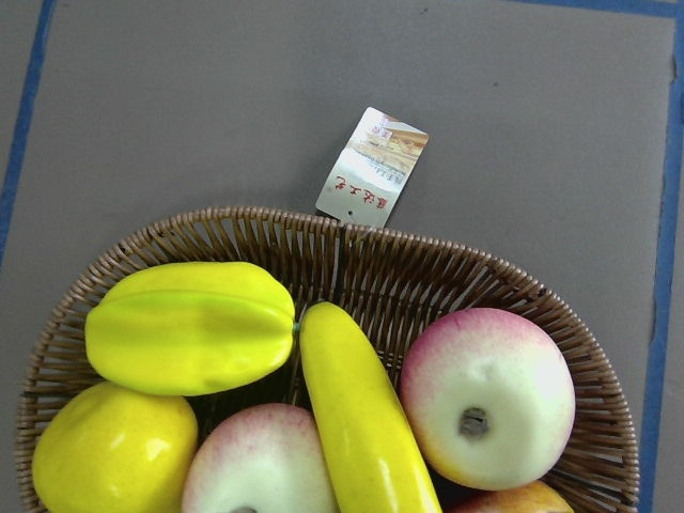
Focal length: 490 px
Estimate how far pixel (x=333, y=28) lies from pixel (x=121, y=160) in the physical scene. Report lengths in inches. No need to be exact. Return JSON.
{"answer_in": 6}
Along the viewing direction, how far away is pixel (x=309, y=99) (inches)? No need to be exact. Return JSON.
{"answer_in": 12}
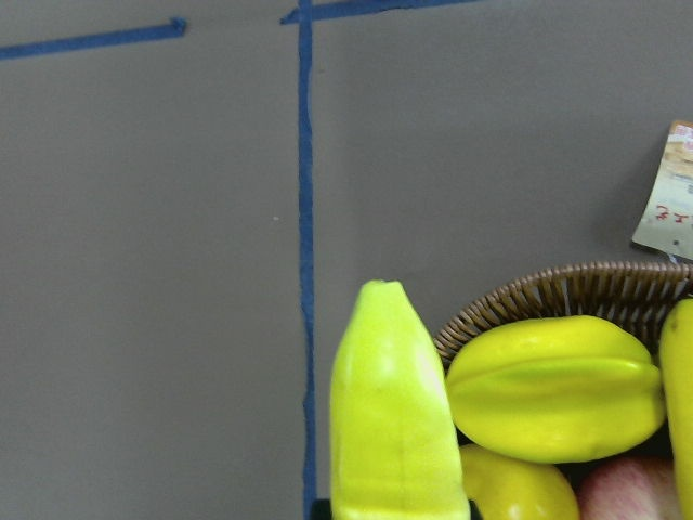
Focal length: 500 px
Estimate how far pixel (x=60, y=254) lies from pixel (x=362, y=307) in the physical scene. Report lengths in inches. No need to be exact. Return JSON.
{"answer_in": 13}
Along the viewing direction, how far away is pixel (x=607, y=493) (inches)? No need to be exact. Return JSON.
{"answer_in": 10}
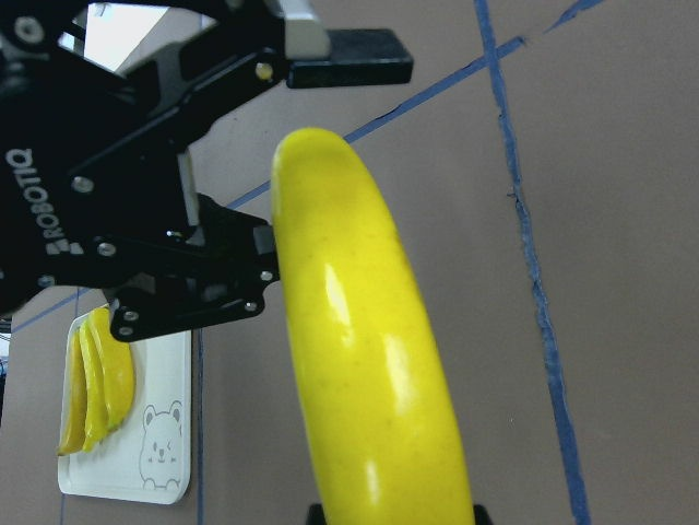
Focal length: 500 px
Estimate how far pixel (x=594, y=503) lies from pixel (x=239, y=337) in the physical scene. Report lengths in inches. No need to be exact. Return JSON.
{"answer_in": 14}
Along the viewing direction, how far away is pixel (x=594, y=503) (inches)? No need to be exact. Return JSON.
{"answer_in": 11}
